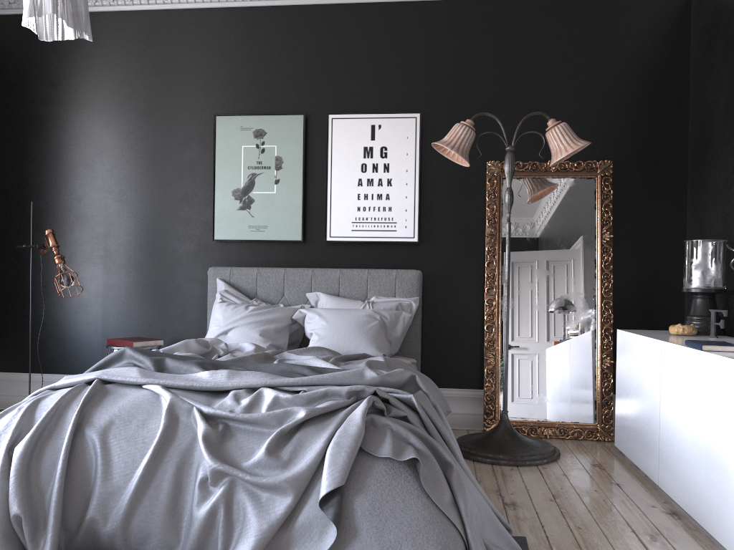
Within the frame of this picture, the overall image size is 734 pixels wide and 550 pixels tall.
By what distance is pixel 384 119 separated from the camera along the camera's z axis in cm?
523

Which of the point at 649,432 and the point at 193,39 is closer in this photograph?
the point at 649,432

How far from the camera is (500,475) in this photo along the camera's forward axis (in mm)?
3966

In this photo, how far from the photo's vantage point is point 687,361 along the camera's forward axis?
327 centimetres

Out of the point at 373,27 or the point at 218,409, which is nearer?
the point at 218,409

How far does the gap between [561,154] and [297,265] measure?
90.1 inches

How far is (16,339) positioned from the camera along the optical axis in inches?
223

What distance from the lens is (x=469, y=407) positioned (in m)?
5.20

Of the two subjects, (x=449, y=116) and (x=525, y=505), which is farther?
(x=449, y=116)

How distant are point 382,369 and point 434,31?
3011 millimetres

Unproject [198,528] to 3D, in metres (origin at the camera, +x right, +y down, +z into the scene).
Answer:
(-0.65, 0.93, 2.46)

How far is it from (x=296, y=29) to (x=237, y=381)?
11.5 ft

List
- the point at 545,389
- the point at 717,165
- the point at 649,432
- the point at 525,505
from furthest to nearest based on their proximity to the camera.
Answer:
the point at 545,389 > the point at 717,165 > the point at 649,432 > the point at 525,505

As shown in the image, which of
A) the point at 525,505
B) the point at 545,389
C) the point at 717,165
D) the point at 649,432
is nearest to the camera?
the point at 525,505

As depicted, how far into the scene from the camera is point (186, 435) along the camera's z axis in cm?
267

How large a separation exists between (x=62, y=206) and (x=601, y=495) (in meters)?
4.88

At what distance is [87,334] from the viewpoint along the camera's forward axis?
5.60 metres

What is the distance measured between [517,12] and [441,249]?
6.62 ft

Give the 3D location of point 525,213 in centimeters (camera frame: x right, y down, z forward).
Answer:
(127, -60, 510)

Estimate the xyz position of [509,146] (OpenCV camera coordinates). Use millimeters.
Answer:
(1006, -999, 4493)

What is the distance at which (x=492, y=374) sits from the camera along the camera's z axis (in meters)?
5.00

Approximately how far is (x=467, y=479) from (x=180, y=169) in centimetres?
390

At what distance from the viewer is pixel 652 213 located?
5044mm
